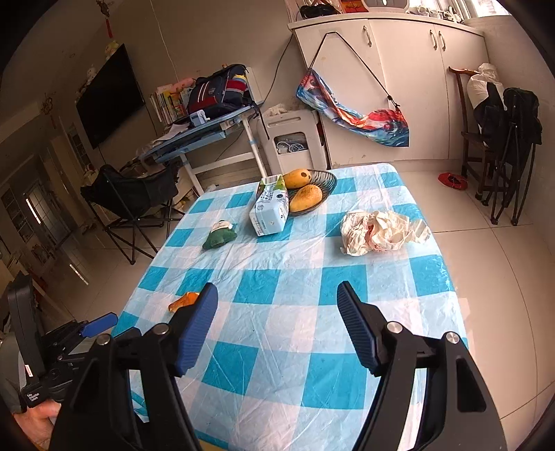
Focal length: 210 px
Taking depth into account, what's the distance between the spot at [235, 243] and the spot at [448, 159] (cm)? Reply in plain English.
The estimated distance from the spot at [448, 159] to the spot at [235, 243] is 136.3 cm.
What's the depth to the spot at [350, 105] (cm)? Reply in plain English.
The spot at [350, 105] lies at roughly 94.2 cm from the camera.
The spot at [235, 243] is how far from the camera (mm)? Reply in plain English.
The depth of the spot at [235, 243] is 354 mm.
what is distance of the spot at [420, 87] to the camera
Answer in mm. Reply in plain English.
From the lens, the spot at [420, 87] is about 748 mm away.
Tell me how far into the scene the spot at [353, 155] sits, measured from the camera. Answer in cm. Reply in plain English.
The spot at [353, 155] sits 114.4 cm from the camera.
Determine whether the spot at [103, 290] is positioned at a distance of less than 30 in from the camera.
Nope
